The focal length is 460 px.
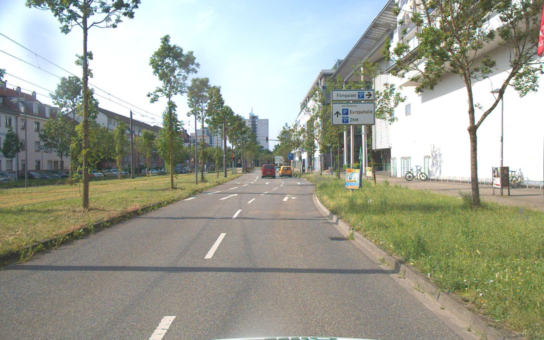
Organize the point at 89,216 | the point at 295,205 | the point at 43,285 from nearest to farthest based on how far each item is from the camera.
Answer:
the point at 43,285
the point at 89,216
the point at 295,205

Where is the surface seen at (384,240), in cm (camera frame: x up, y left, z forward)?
(-125, -193, 815)

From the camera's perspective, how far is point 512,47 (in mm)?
12033

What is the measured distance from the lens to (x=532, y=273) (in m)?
5.56

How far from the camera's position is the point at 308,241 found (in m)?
9.58

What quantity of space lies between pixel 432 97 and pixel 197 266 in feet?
125

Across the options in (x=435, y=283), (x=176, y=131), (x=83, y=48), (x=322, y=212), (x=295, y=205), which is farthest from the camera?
(x=176, y=131)

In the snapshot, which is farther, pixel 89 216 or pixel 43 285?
pixel 89 216

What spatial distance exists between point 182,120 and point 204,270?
21.1m

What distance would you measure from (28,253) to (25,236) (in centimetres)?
134

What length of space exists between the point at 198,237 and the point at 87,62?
705cm

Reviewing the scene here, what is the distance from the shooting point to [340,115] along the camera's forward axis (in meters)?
21.2

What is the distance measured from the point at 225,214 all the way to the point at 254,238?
5060mm

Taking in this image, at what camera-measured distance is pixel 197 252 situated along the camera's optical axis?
8.13m

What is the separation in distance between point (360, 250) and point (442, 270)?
9.63 feet

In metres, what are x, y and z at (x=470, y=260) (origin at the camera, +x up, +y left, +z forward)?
(-1.17, -2.56, 6.03)

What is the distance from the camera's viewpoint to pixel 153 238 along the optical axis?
32.4 ft

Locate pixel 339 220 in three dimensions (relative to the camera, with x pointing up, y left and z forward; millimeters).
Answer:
(-1416, -1746, 12748)

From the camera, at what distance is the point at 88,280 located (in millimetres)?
6103

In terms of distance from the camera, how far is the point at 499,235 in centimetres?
796

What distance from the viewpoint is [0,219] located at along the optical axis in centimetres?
1198

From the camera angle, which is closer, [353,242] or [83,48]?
[353,242]

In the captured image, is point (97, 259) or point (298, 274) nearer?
point (298, 274)
